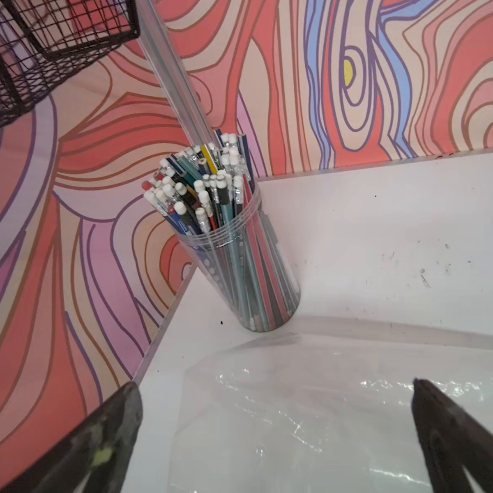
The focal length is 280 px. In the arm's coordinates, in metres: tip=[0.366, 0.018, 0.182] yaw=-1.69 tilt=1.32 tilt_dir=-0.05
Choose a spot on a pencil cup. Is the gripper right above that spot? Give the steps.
Pencil cup: at (236, 254)
Spot straight below the gripper: (337, 492)
Gap right in the image: about -0.048 m
Gap up in the image: about 0.131 m
Image right, in the arm's axes = (cos(yaw), sin(yaw)) = (cos(-1.69), sin(-1.69)) = (-0.119, -0.993)
Image up, in the arm's axes = (-sin(yaw), cos(yaw)) = (0.993, -0.119)
Move = gap right * image right + gap up * image up = -0.048 * (-0.119, -0.993) + 0.131 * (0.993, -0.119) = (0.136, 0.032) m
New position = tip + move = (0.366, 0.018) + (0.136, 0.032) = (0.502, 0.050) m
Length of the move = sqrt(0.136^2 + 0.032^2) = 0.140 m
Lined up (within 0.02 m)? 0.140 >= 0.02, so no
